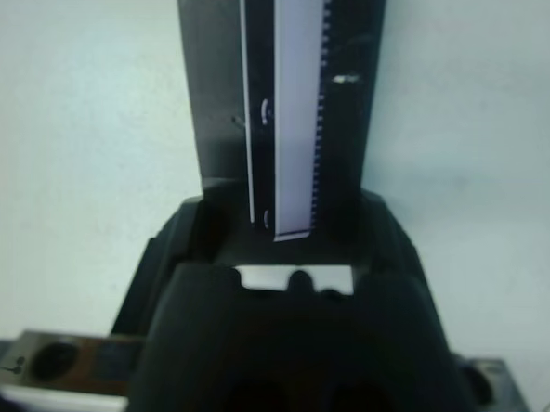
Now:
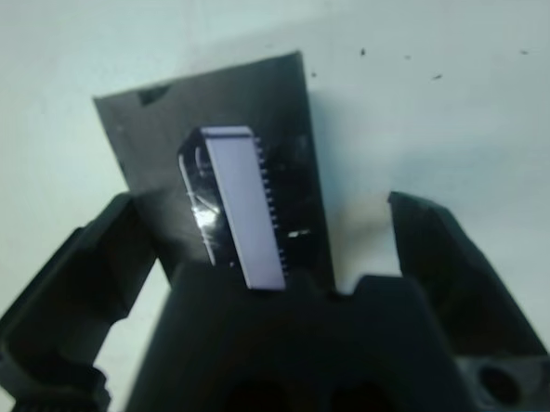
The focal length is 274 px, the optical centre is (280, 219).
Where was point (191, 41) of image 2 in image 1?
out of view
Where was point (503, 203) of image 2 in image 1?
[529, 165]
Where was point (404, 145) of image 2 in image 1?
[450, 85]
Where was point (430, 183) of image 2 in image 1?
[467, 131]
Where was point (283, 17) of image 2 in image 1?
out of view
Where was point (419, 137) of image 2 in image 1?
[466, 80]
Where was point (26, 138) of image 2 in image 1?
[44, 10]
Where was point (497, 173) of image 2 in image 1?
[530, 134]
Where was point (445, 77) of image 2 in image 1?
[500, 23]
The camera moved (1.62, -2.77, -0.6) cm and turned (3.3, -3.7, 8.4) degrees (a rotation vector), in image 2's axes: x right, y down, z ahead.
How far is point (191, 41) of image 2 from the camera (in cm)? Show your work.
In image 1: out of view, so can't triangulate
Estimated depth ~ 11.2 cm
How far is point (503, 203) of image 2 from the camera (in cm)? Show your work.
In image 1: (529, 165)
Lens distortion: small
Without the rotation = (529, 165) rotated by (-3.3, 3.7, -8.4) degrees = (549, 140)
Shift in y = 140 - 203 = -63 px
Pixels from centre = 140 - 219 = -79 px
Depth = (focal length * move down - pixels from centre * move ahead) / shift = (274 * (-2.77) - (-79) * (-0.6)) / (-63) = (-758.98 - 47.4) / (-63) = -806.38 / (-63) = 12.8 cm
